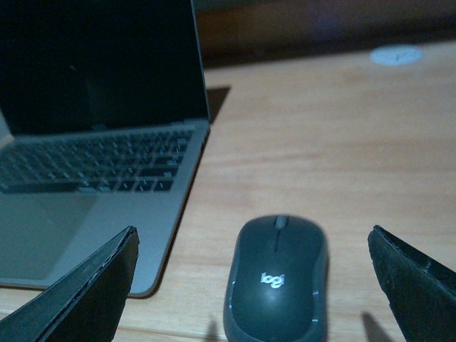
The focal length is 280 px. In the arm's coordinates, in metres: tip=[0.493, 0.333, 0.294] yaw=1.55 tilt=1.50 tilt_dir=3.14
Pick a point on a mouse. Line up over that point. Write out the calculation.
Mouse: at (276, 279)
Going straight down, the gripper lands at: (271, 330)
Offset right in the image: about 0.006 m
Offset up in the image: about 0.024 m
Image right, in the arm's axes = (cos(yaw), sin(yaw)) = (cos(1.55), sin(1.55)) = (0.021, 1.000)
Image up, in the arm's axes = (-sin(yaw), cos(yaw)) = (-1.000, 0.021)
Move = offset right * image right + offset up * image up = 0.006 * (0.021, 1.000) + 0.024 * (-1.000, 0.021) = (-0.024, 0.007) m
Goal = tip + move = (0.493, 0.333) + (-0.024, 0.007) = (0.469, 0.340) m
Length of the move = sqrt((-0.024)^2 + 0.007^2) = 0.025 m
Lined up to begin with (within 0.02 m)? 0.025 >= 0.02, so no
